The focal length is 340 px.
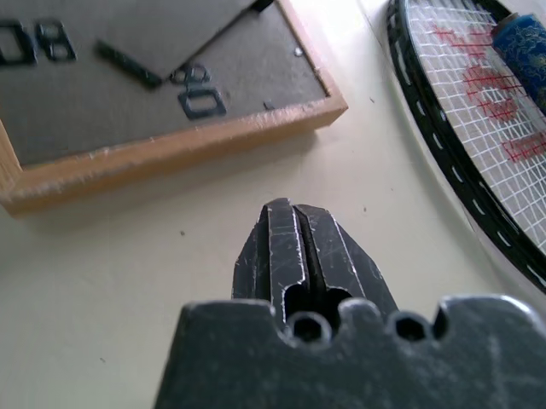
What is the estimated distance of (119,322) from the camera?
12.7 centimetres

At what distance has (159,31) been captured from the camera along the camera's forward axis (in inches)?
6.25

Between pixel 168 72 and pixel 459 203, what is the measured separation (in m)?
0.216

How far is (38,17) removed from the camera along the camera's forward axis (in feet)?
0.449

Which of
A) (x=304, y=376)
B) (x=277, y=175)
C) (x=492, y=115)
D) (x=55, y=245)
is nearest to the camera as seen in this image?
(x=304, y=376)

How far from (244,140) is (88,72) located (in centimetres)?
7.3

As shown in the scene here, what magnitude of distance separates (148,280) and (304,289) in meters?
0.092

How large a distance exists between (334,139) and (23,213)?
0.550 feet

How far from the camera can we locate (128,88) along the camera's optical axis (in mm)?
143

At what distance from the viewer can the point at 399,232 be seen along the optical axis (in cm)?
21.0

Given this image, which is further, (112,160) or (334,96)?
(334,96)

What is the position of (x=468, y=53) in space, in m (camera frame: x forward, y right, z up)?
(0.308, 0.185, 0.140)

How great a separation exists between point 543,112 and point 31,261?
411mm

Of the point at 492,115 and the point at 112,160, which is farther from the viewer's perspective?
the point at 492,115

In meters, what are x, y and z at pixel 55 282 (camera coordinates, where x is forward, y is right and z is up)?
(0.122, -0.078, -0.029)

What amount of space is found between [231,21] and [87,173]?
0.387ft

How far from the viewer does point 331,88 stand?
0.203m

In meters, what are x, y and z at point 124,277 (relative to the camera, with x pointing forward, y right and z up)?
(0.133, -0.057, -0.029)

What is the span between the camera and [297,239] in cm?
7.6

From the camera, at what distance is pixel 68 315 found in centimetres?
12.0

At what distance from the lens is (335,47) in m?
0.248

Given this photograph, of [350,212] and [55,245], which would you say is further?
[350,212]

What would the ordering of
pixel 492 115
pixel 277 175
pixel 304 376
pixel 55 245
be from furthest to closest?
pixel 492 115
pixel 277 175
pixel 55 245
pixel 304 376
